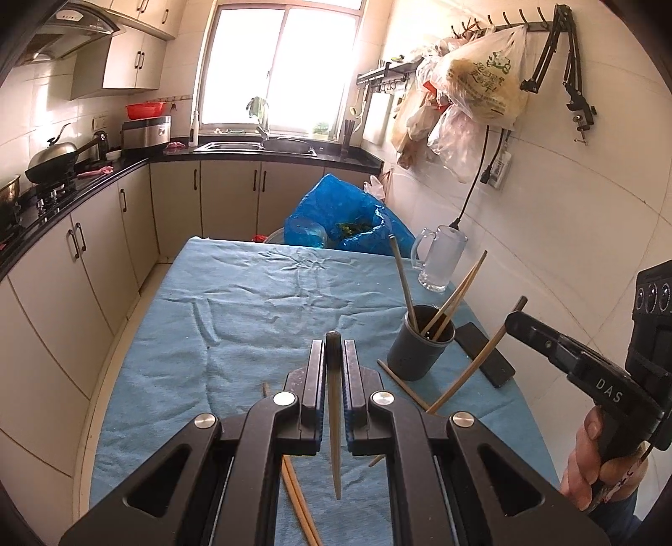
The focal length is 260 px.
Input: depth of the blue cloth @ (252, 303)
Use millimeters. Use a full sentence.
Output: In this image, the depth of the blue cloth @ (252, 303) is roughly 456 mm.
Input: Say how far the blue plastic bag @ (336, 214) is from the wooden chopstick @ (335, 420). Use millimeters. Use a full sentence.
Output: The actual distance between the blue plastic bag @ (336, 214) and the wooden chopstick @ (335, 420) is close to 830 mm.
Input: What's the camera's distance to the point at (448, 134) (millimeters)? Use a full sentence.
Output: The distance between the lens and the point at (448, 134) is 639 mm.
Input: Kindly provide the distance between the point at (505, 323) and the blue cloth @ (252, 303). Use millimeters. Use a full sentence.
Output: Between the point at (505, 323) and the blue cloth @ (252, 303), the distance is 406 mm.
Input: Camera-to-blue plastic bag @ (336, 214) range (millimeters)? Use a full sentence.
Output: From the lens, the blue plastic bag @ (336, 214) is about 896 mm away.
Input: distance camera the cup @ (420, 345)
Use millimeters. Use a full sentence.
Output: From the viewpoint of this photo, the cup @ (420, 345) is 333 mm away.
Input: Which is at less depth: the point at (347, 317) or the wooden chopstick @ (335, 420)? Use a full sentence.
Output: Between the wooden chopstick @ (335, 420) and the point at (347, 317), the nearer to the camera turns out to be the wooden chopstick @ (335, 420).
